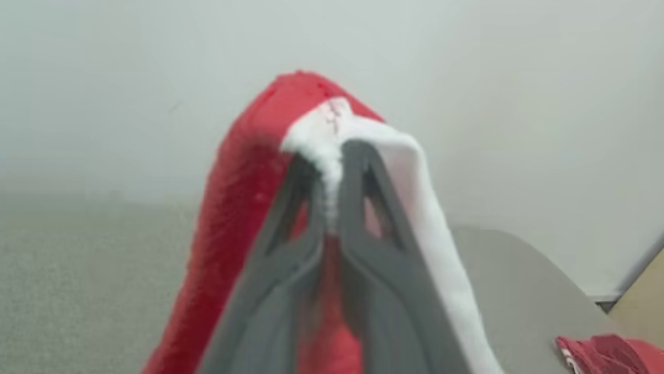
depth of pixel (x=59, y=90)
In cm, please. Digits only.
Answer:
53.9
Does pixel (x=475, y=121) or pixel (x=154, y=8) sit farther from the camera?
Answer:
pixel (x=475, y=121)
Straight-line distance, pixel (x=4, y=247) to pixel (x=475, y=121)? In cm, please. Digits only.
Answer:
60.0
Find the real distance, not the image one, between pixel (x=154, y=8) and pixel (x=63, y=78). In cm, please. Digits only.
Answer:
10.5
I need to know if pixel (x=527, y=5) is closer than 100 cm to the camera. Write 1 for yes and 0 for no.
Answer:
1
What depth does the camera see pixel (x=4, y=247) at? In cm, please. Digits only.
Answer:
42.2
